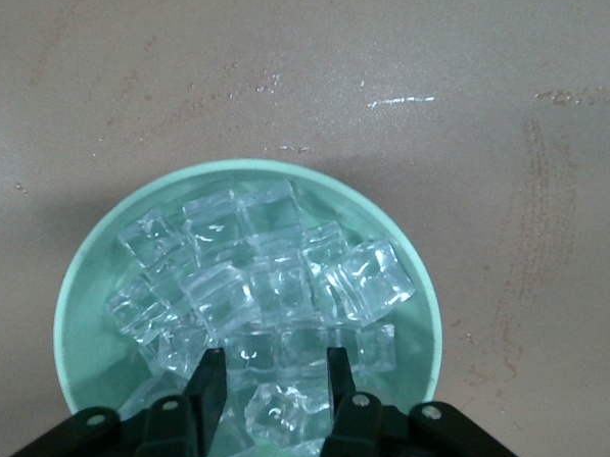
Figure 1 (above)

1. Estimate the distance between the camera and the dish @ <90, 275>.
14 cm
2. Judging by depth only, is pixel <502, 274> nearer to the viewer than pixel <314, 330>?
no
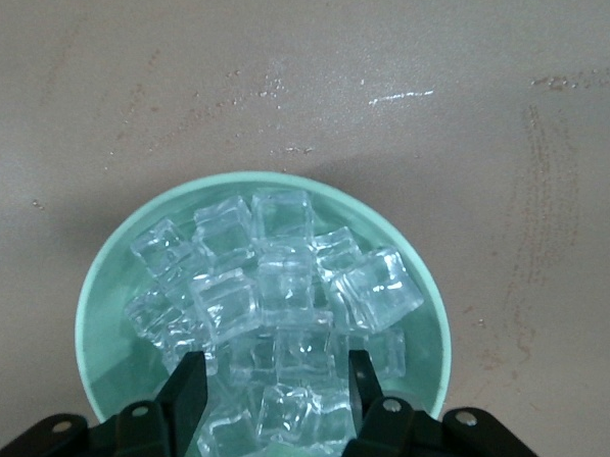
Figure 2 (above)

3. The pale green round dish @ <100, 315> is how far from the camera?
14 cm
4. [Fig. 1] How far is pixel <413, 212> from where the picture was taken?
18 cm
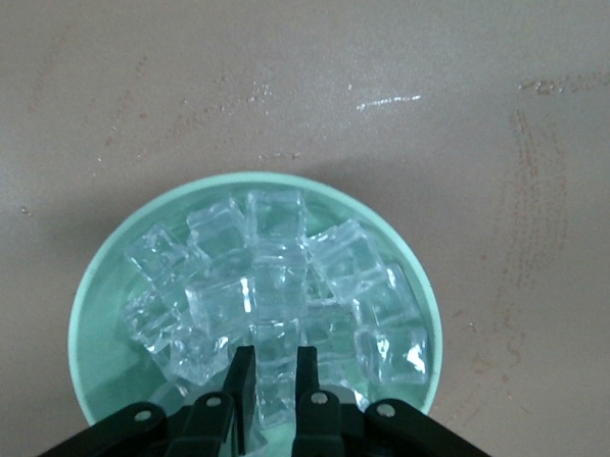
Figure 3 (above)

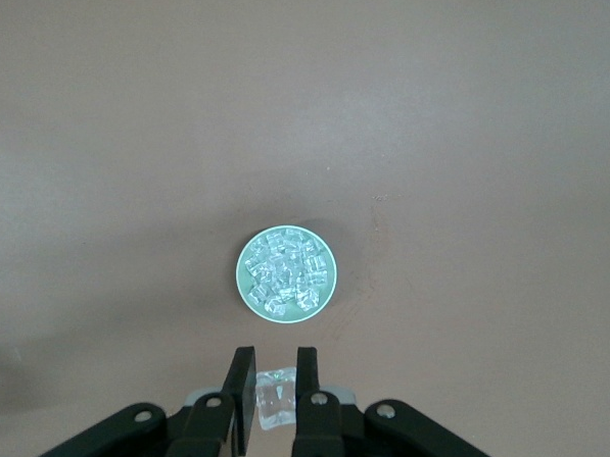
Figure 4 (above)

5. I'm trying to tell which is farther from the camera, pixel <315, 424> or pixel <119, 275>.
pixel <119, 275>
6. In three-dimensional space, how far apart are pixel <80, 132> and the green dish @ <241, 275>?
30 cm
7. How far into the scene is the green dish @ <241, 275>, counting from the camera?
53 cm
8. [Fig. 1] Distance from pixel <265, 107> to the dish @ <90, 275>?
10 cm
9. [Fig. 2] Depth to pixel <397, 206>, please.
19 cm
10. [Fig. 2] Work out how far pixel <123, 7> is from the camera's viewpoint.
17 cm
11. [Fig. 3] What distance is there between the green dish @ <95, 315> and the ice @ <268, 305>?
6 cm
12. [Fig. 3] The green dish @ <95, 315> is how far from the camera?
15 cm
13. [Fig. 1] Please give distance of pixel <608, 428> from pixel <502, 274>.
11 cm
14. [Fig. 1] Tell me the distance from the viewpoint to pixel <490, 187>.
18 cm
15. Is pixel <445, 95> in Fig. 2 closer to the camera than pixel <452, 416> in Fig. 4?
yes
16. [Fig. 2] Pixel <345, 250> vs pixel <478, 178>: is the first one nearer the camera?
yes
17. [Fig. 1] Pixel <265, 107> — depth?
17 cm
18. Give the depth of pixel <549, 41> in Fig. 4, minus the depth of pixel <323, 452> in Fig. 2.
38 cm
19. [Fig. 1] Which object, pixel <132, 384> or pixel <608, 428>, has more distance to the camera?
pixel <608, 428>
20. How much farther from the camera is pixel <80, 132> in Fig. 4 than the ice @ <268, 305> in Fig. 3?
39 cm
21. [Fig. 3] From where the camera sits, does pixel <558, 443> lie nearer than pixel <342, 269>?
no
